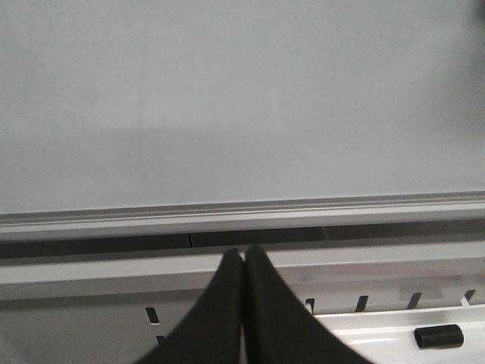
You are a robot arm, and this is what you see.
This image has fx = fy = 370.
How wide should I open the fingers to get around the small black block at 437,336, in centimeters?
1.6 cm

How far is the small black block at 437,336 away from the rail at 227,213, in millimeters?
171 mm

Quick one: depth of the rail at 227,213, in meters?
0.234 m

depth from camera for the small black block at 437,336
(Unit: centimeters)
26.0 cm

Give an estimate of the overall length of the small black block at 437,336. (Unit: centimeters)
3.3 cm

